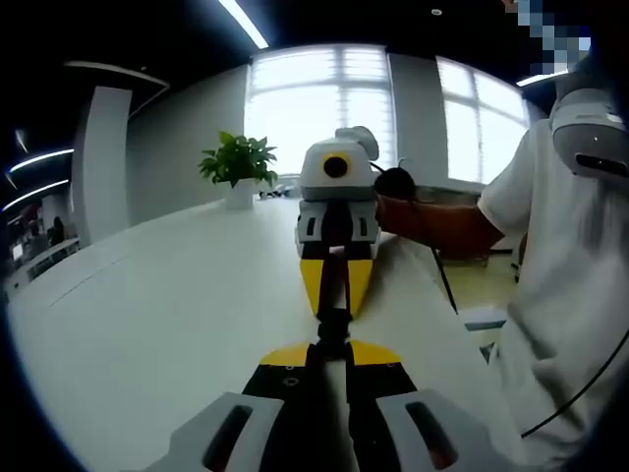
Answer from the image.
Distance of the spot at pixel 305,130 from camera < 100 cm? No
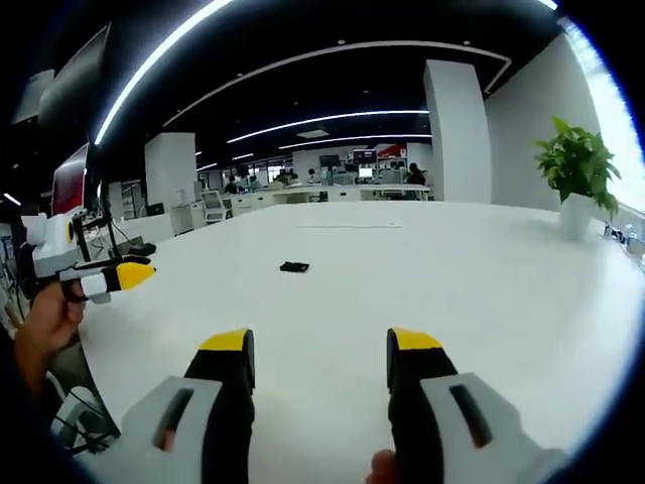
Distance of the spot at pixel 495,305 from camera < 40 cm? Yes
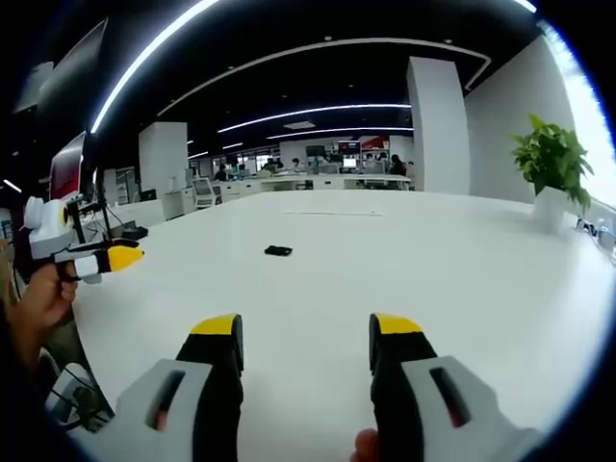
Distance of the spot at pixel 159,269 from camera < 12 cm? No
